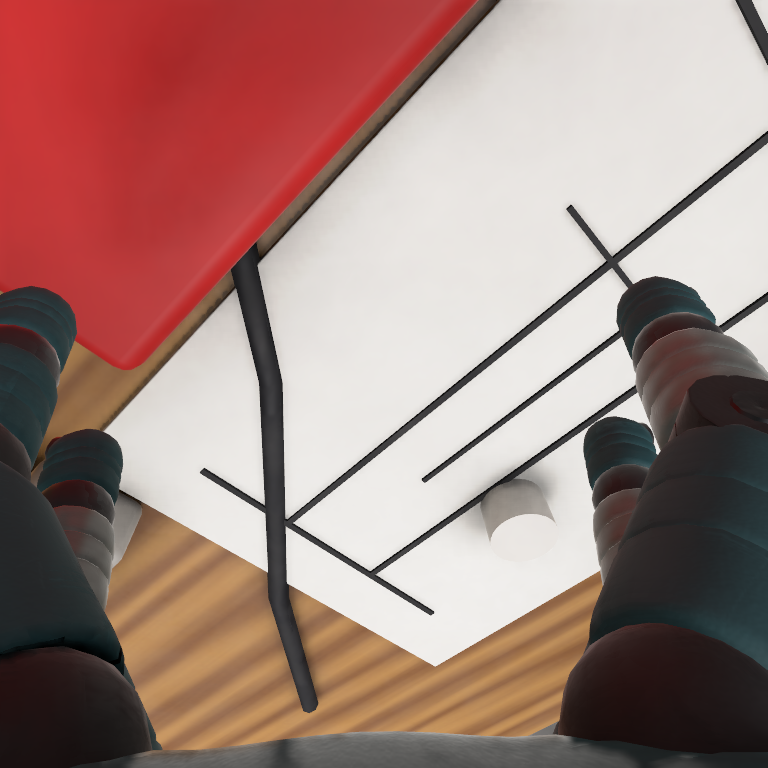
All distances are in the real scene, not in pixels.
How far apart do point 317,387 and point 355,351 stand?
0.03 metres

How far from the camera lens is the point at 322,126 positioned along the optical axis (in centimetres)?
16.0

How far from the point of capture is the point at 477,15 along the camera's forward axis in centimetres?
23.1

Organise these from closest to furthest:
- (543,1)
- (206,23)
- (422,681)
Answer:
1. (206,23)
2. (543,1)
3. (422,681)

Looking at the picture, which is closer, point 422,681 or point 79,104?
point 79,104

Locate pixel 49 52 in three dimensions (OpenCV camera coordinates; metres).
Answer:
(-0.091, -0.090, 0.147)

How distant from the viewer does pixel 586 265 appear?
286mm

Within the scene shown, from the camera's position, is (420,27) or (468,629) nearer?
(420,27)

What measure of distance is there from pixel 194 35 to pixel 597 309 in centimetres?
23.4

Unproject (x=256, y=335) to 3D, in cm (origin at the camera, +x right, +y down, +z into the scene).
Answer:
(-6.8, -2.6, 29.2)

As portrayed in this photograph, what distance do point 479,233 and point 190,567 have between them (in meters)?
0.32

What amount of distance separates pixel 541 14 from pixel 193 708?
58.8 cm

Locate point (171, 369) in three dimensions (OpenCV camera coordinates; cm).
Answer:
(-11.9, -0.8, 30.6)

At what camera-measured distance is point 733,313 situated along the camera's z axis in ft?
1.00

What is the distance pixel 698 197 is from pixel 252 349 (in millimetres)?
240

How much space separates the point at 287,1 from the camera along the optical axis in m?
0.14

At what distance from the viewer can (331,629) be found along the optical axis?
1.490ft

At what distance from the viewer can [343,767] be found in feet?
0.11

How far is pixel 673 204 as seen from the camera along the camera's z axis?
0.888 feet

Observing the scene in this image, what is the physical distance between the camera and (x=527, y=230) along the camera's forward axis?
0.899ft

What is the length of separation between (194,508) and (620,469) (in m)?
0.31

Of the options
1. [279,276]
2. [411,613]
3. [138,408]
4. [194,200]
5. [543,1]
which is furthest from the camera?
[411,613]

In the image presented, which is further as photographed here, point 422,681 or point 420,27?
point 422,681
